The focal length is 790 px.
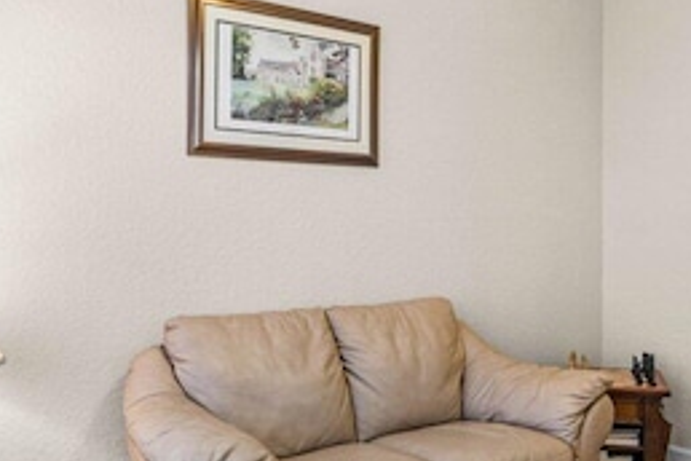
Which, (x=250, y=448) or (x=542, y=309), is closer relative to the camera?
(x=250, y=448)

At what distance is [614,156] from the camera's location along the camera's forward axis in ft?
14.1

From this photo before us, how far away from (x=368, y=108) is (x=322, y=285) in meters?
0.80

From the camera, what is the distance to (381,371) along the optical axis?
3.10 m

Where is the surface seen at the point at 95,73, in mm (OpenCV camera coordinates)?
(-832, -532, 2999)

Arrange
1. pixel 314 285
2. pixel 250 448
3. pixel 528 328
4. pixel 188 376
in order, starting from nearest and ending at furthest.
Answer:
1. pixel 250 448
2. pixel 188 376
3. pixel 314 285
4. pixel 528 328

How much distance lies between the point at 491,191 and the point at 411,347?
1.09 metres

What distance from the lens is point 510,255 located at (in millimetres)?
3975

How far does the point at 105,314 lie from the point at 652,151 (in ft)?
9.20

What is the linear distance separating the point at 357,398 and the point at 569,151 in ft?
6.52

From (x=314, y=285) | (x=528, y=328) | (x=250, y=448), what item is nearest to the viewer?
(x=250, y=448)

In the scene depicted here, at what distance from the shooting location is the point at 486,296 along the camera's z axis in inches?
153

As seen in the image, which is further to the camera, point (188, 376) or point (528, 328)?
point (528, 328)

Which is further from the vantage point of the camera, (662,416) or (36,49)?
(662,416)

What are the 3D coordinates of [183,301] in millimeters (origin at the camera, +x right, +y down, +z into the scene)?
(-578, 277, 3116)

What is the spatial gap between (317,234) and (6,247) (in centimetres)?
114

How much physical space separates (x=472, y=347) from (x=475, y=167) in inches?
37.8

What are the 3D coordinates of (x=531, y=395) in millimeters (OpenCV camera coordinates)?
(738, 650, 2987)

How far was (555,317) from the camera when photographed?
4127mm

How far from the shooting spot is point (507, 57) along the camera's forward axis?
4015 mm

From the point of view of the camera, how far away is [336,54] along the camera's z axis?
3.47 m

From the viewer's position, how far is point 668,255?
13.0 ft

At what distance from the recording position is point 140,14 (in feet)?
10.1
